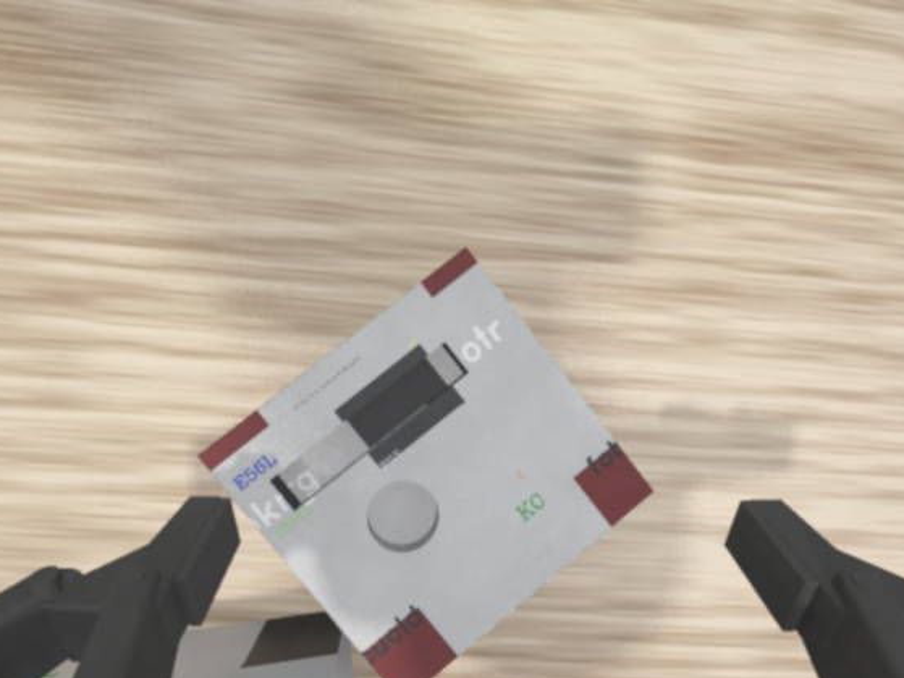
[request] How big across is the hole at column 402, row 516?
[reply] 20 millimeters
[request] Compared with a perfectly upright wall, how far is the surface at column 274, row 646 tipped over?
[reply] 0°
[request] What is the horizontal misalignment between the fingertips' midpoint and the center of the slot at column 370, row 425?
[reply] 32 millimeters
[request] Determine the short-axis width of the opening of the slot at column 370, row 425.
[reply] 11 millimeters
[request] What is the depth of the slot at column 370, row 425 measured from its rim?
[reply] 10 millimeters
